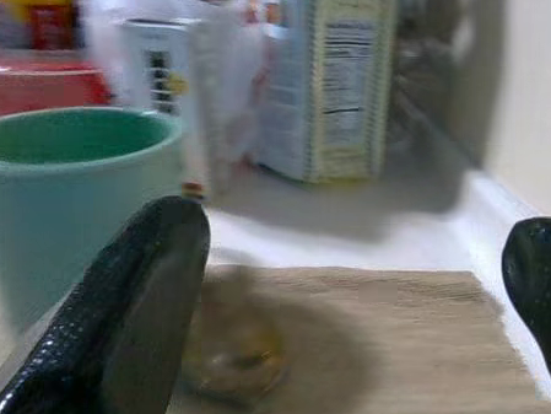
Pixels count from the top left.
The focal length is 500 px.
How much distance lies between the small golden spoon at (235, 367) and the spot at pixel (277, 332), point to point? Tell me briefly. Close to 27 millimeters.
What is the Euclidean distance between the spot at pixel (327, 42) and the spot at pixel (383, 79)? Tell me briefly. 51 millimeters or so.
Which is closer to where the photo was taken from, the spot at pixel (383, 79) or the spot at pixel (439, 388)? Tell me briefly. The spot at pixel (439, 388) is closer to the camera.
